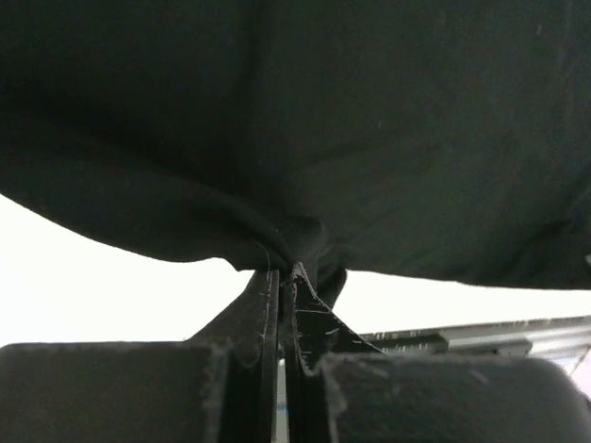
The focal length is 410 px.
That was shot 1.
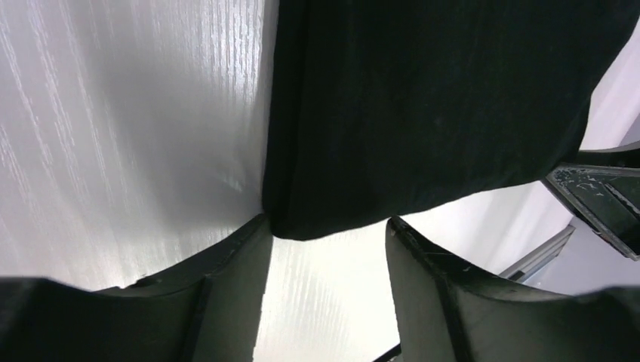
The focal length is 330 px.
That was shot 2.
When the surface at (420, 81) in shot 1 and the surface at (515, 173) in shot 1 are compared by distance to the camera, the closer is the surface at (420, 81) in shot 1.
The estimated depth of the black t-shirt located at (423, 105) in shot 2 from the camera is 160 mm.
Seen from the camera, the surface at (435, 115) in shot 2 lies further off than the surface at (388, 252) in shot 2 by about 30 mm.
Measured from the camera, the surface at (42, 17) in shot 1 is 182 mm away.
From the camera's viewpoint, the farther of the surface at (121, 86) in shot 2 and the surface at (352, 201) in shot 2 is the surface at (352, 201) in shot 2.
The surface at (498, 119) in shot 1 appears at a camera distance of 341 mm.
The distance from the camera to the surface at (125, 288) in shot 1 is 266 mm.
